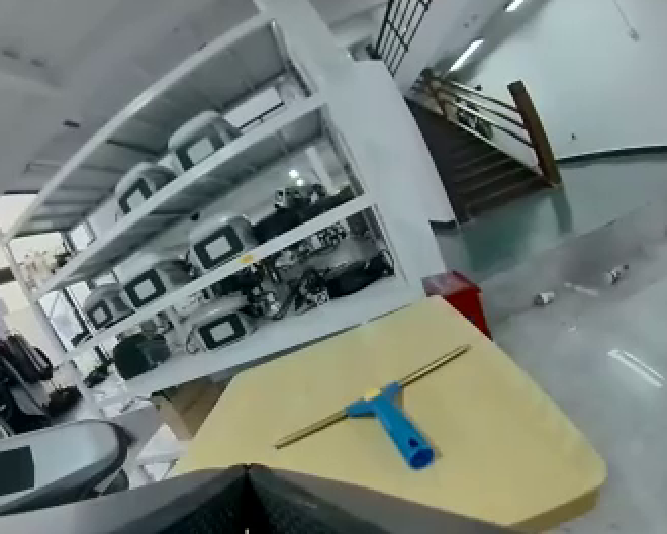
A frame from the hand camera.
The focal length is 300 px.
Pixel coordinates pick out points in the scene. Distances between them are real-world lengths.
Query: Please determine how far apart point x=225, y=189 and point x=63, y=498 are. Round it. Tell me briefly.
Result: Approximately 1.8 metres.
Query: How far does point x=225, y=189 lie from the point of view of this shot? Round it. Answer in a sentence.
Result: I'd estimate 1.7 metres.
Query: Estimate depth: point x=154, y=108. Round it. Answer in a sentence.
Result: That's 1.2 metres.
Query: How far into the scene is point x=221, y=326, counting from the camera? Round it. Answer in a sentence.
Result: That's 1.5 metres.
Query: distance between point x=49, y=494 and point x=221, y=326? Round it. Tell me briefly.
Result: About 1.5 metres.
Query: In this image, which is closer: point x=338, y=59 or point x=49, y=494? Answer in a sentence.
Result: Point x=49, y=494 is nearer the lens.
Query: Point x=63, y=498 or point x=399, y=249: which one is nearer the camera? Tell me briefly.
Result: Going with point x=63, y=498.
